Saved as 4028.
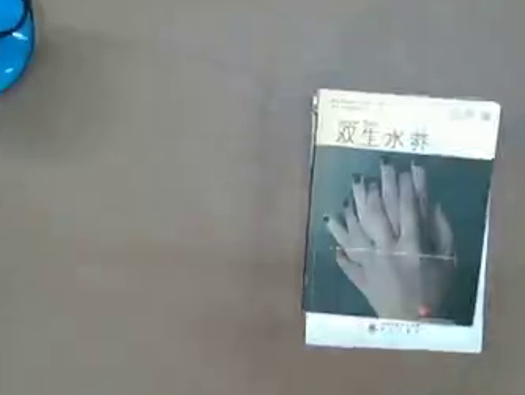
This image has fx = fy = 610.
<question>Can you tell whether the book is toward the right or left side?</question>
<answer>right</answer>
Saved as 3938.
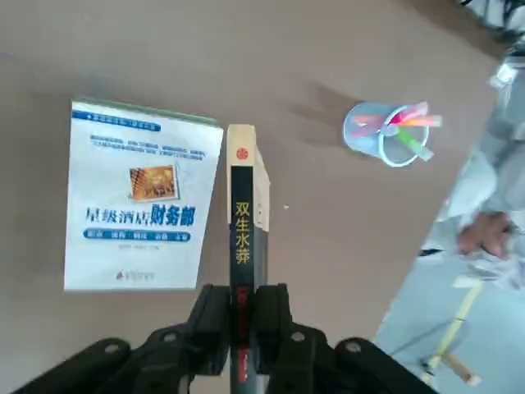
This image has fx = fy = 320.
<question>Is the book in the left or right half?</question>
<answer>left</answer>
